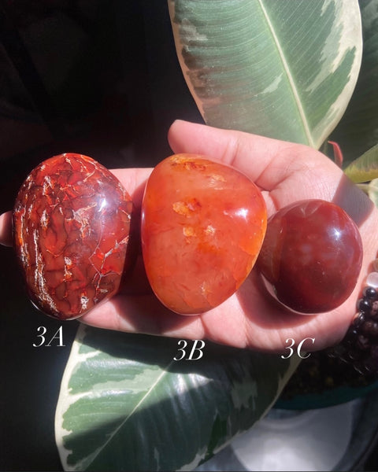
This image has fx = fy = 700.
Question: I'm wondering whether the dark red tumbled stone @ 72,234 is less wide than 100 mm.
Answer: Yep.

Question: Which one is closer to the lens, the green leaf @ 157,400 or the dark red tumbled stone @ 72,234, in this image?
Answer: The dark red tumbled stone.

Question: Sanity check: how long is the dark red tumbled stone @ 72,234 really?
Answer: 72 mm.

